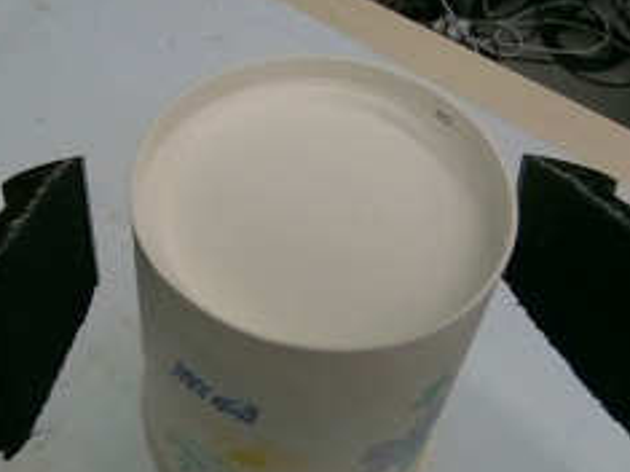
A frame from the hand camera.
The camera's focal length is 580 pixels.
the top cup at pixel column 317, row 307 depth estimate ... 7.6 centimeters.
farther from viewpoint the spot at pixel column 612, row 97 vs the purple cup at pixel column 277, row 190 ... Not visible.
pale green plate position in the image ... Can't see any pale green plate.
